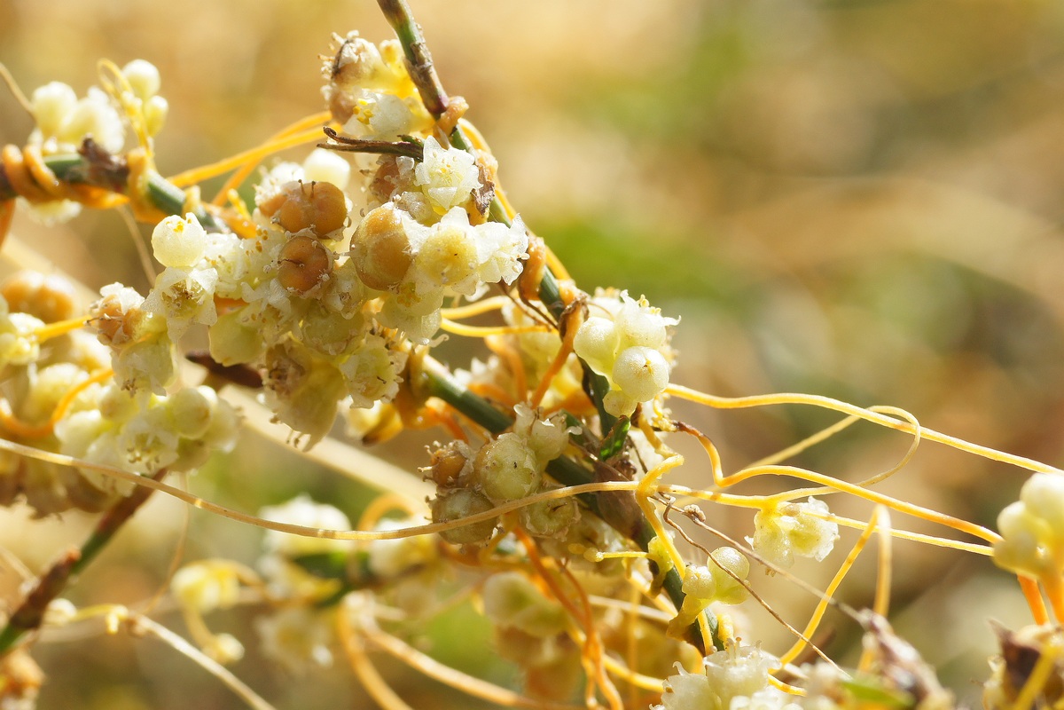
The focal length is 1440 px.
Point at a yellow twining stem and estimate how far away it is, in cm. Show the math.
Pixel: (832, 489)
Opposite edges: (679, 428), (998, 537)
Apparent span = √((998 − 679)² + (537 − 428)²) = 337 px
True span ≈ 1.4 cm
Depth = focal length × true span ÷ apparent span = 1440 × 1.4 ÷ 337 = 6.0 cm
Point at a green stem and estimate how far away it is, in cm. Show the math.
Pixel: (564, 475)
Opposite edges: (426, 358), (722, 643)
Apparent span = √((722 − 426)² + (643 − 358)²) = 411 px
True span ≈ 1.7 cm
Depth = focal length × true span ÷ apparent span = 1440 × 1.7 ÷ 411 = 6.0 cm
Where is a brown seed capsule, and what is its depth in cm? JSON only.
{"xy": [308, 208], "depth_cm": 5.6}
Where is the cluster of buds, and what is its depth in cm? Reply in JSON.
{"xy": [504, 478], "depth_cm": 5.6}
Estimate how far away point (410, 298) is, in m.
0.06
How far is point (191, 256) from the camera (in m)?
0.06
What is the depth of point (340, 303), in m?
0.06
